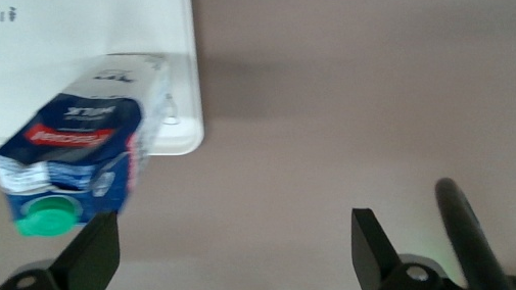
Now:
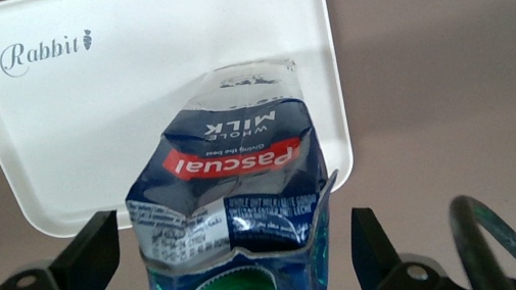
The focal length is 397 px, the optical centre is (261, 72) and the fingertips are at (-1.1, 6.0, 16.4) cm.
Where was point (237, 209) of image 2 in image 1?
[52, 167]
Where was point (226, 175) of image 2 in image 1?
[61, 145]
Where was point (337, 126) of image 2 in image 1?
[194, 108]
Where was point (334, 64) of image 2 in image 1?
[195, 66]
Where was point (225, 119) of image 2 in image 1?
[83, 105]
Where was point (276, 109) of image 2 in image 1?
[116, 105]
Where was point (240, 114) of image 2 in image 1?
[95, 103]
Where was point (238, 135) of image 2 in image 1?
[84, 119]
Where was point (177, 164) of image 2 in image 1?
[35, 134]
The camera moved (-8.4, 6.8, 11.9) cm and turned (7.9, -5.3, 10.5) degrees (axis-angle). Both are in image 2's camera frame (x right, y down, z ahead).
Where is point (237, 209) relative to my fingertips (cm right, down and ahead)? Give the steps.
Same point in image 1: (52, 167)
Lens distortion: small
Corrected for the turn = (52, 167) rotated by (-7.9, 5.3, -10.5) degrees = (113, 256)
Shift in x = 113 - 237 = -124 px
Pixels from centre = 113 - 261 = -148 px
Depth = (focal length · move right - pixels from centre · move ahead) / shift = (397 · (-8.4) - (-148) · 11.9) / (-124) = (-3334.8 - (-1761.2)) / (-124) = -1573.6 / (-124) = 12.7 cm
Right of the camera = (x - centre x) · depth / focal length = (237 - 261) · 12.7 / 397 = -0.8 cm
Down from the camera = (y - centre y) · depth / focal length = (209 - 72) · 12.7 / 397 = 4.4 cm
From the fingertips = (right, down, depth) - fingertips = (-0.8, 4.4, 12.7) - (-1.1, 6.0, 16.4) = (0.3, -1.6, -3.7) cm
Is that point where the fingertips would close? no
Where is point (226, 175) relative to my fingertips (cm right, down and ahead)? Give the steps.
Same point in image 1: (61, 145)
Lens distortion: small
Corrected for the turn = (61, 145) rotated by (-7.9, 5.3, -10.5) degrees = (119, 232)
Shift in x = 119 - 226 = -107 px
Pixels from centre = 119 - 261 = -142 px
Depth = (focal length · move right - pixels from centre · move ahead) / shift = (397 · (-8.4) - (-142) · 11.9) / (-107) = (-3334.8 - (-1689.8)) / (-107) = -1645 / (-107) = 15.4 cm
Right of the camera = (x - centre x) · depth / focal length = (226 - 261) · 15.4 / 397 = -1.4 cm
Down from the camera = (y - centre y) · depth / focal length = (175 - 72) · 15.4 / 397 = 4.0 cm
From the fingertips = (right, down, depth) - fingertips = (-1.4, 4.0, 15.4) - (-1.1, 6.0, 16.4) = (-0.3, -2.0, -1.0) cm
Is that point where the fingertips would close? no
